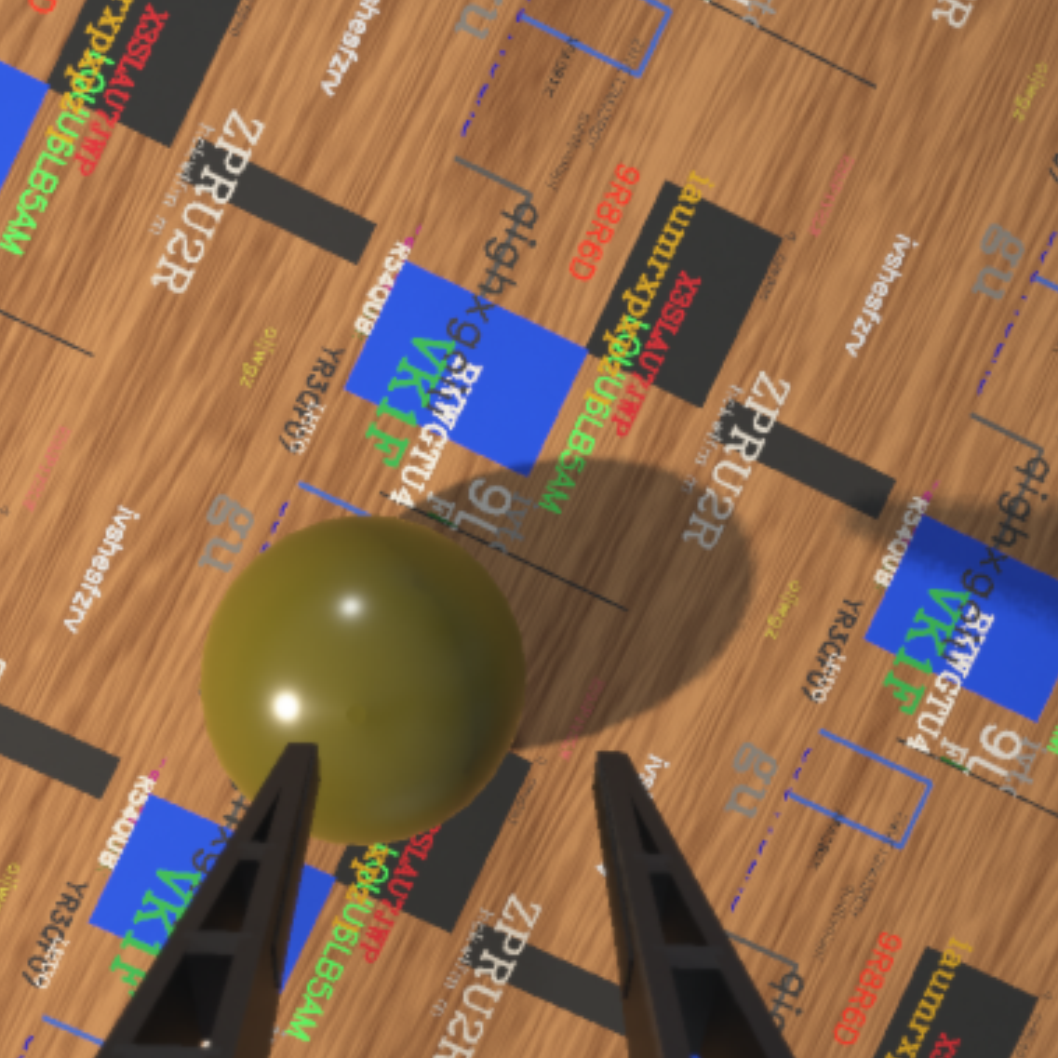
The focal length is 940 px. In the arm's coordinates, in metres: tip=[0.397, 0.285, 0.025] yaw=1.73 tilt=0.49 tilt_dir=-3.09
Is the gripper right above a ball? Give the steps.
Ball: pixel (367, 674)
Going straight down, the gripper lands at: (446, 701)
Offset right in the picture ~ -0.015 m
Offset up in the picture ~ 0.005 m
Picture right, in the arm's axes = (cos(yaw), sin(yaw)) = (cos(1.73), sin(1.73)) = (-0.159, 0.987)
Picture up, in the arm's axes = (-sin(yaw), cos(yaw)) = (-0.987, -0.159)
Move = offset right * picture right + offset up * picture up = -0.015 * (-0.159, 0.987) + 0.005 * (-0.987, -0.159) = (-0.003, -0.016) m
Target = tip + move = (0.397, 0.285) + (-0.003, -0.016) = (0.394, 0.269) m
Distance to move = sqrt((-0.003)**2 + (-0.016)**2) = 0.016 m
Lined up (within 0.02 m)? 0.016 < 0.02, so yes
